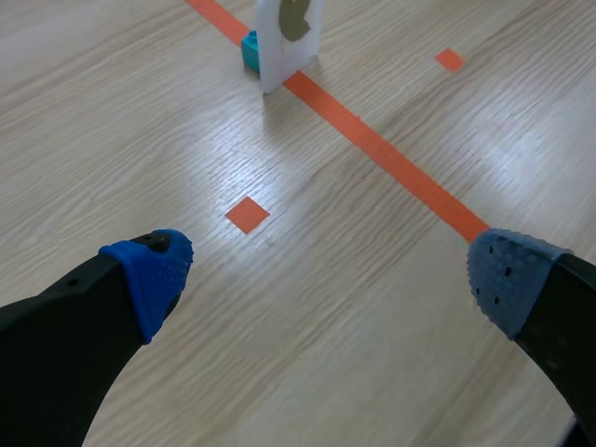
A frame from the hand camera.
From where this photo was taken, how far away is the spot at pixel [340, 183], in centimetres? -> 24.5 cm
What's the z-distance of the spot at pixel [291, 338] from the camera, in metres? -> 0.203 m
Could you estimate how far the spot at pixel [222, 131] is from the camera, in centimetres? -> 25.6 cm
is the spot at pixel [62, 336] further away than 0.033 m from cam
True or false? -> true
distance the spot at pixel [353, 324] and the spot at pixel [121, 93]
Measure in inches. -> 9.0 in
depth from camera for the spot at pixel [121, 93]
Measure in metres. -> 0.264 m
